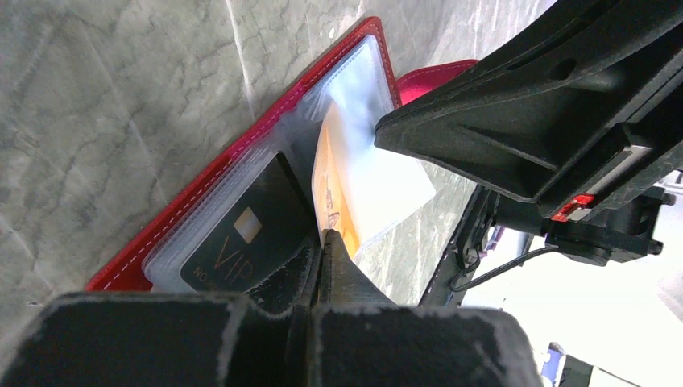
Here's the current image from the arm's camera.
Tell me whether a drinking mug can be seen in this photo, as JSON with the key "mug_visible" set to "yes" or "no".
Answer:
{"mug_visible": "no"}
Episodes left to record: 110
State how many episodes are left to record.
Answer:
110 episodes
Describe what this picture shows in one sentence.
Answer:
A gripper reaches into an open red wallet-like holder with clear sleeves and a black card on a grey marbled surface, while another black robotic gripper is at the right.
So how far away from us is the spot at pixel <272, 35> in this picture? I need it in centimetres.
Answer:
I'd say 12 cm.
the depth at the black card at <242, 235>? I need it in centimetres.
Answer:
It's about 12 cm away.
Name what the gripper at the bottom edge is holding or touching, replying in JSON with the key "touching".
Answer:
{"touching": "a thin pale flap or sleeve"}
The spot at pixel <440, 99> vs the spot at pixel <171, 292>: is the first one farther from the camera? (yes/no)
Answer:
yes
